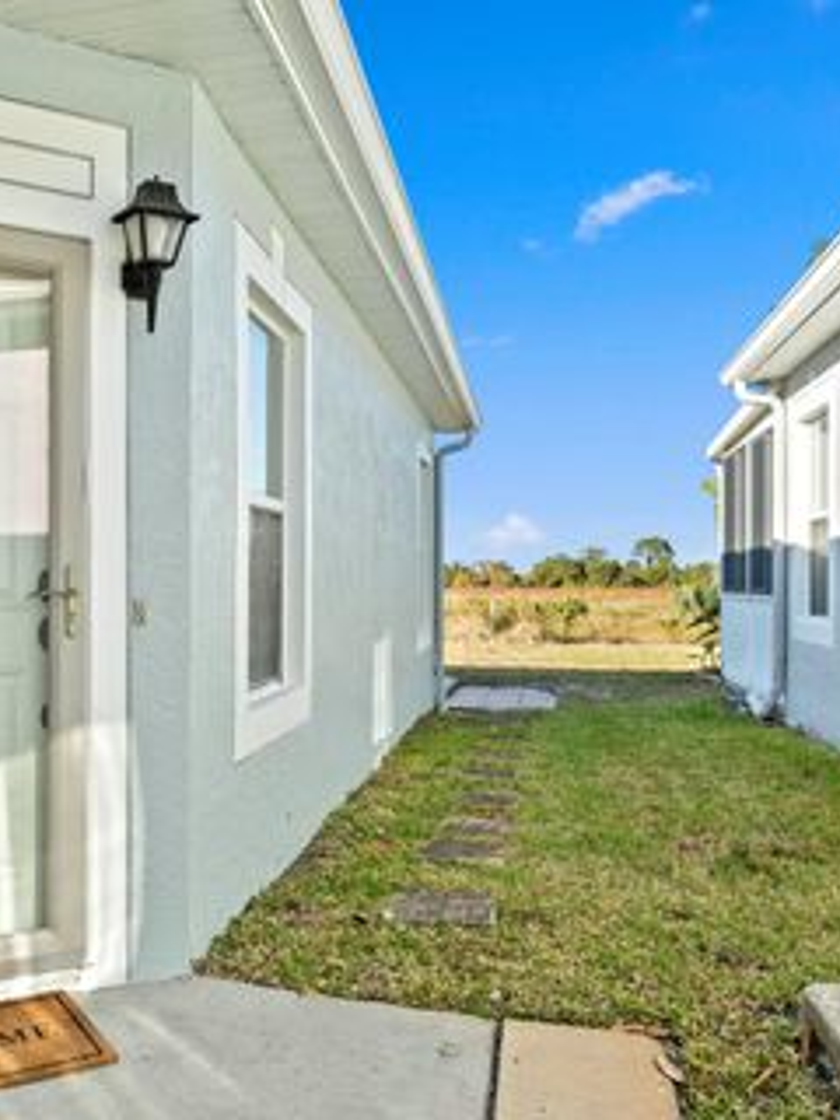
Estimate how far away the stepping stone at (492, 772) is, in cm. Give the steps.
Endpoints: (464, 771), (514, 773)
Physical size: about 33.5 cm
Size in the image = sqrt((514 - 464)^2 + (773 - 771)^2) = 50 px
Focal length: about 1050 px
Depth = focal length * physical size / size in the image = 1050 * 33.5 / 50 = 703.5 cm
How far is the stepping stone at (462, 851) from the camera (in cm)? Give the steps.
Endpoints: (422, 850), (501, 850)
Physical size: about 36.3 cm
Size in the image = 501 - 422 = 79 px
Depth = focal length * physical size / size in the image = 1050 * 36.3 / 79 = 482.5 cm
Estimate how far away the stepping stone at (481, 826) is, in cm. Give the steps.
Endpoints: (444, 824), (510, 827)
Physical size: about 34.3 cm
Size in the image = sqrt((510 - 444)^2 + (827 - 824)^2) = 66 px
Depth = focal length * physical size / size in the image = 1050 * 34.3 / 66 = 545.7 cm
